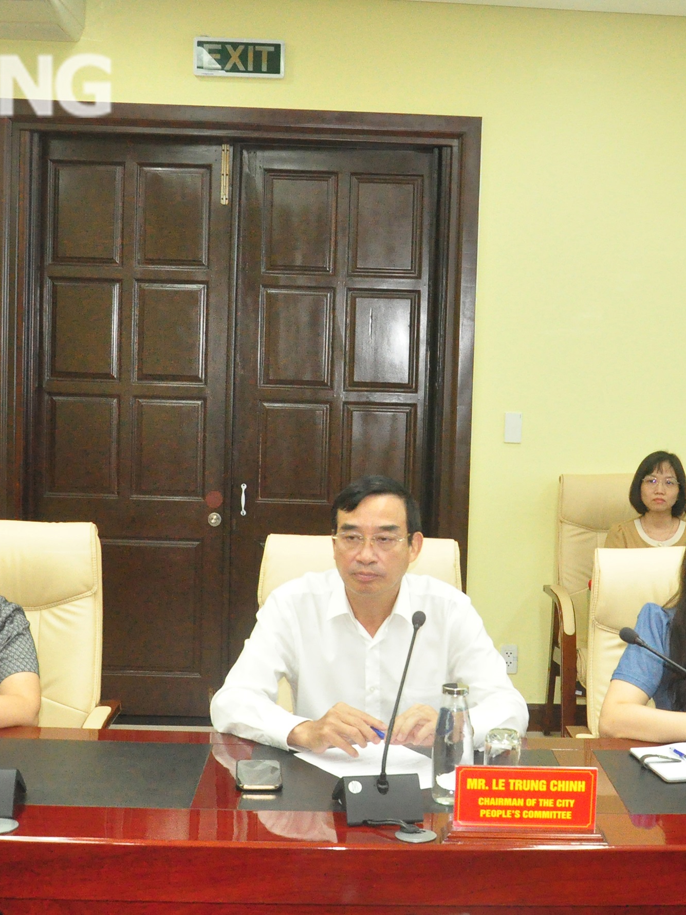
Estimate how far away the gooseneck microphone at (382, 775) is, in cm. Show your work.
Opposite edges: (419, 610), (380, 792)
Real size across the line of sight ≈ 27.9 cm
Apparent size = √((419 − 380)² + (792 − 610)²) = 186 px
Focal length ≈ 1110 px
Depth = focal length × real size ÷ apparent size = 1110 × 27.9 ÷ 186 = 166.5 cm
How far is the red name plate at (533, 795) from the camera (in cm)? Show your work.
Opposite edges: (454, 799), (596, 801)
Real size across the line of sight ≈ 20.2 cm
Apparent size = √((596 − 454)² + (801 − 799)²) = 142 px
Depth = focal length × real size ÷ apparent size = 1110 × 20.2 ÷ 142 = 157.9 cm
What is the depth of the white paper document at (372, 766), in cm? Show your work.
Opposite edges: (295, 754), (432, 772)
Real size across the line of sight ≈ 22.9 cm
Apparent size = √((432 − 295)² + (772 − 754)²) = 138 px
Depth = focal length × real size ÷ apparent size = 1110 × 22.9 ÷ 138 = 184.2 cm
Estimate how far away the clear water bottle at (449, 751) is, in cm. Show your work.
Opposite edges: (453, 683), (451, 804)
Real size across the line of sight ≈ 18.8 cm
Apparent size = √((453 − 451)² + (804 − 683)²) = 121 px
Depth = focal length × real size ÷ apparent size = 1110 × 18.8 ÷ 121 = 172.5 cm
